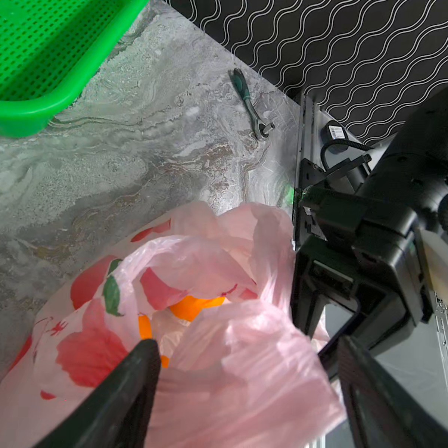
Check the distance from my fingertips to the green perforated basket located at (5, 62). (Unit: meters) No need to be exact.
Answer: about 0.42m
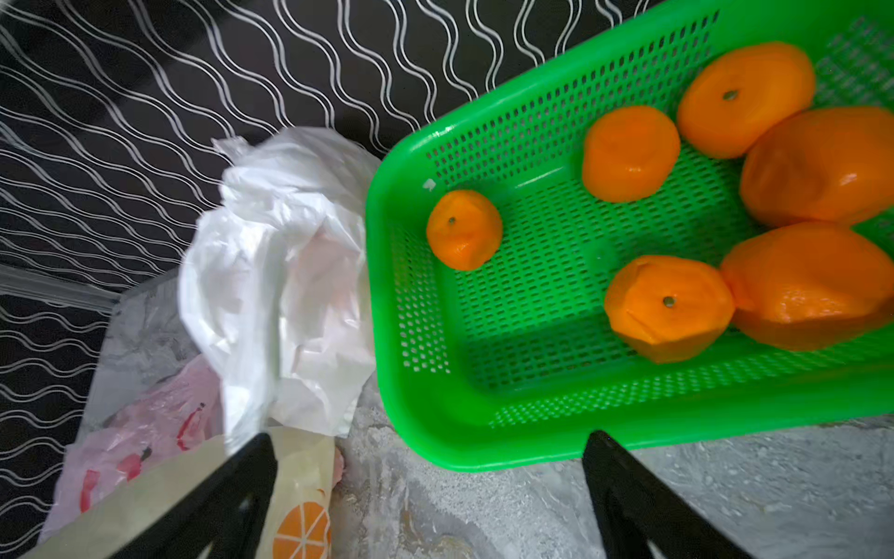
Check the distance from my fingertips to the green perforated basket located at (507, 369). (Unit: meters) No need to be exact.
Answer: about 0.21m
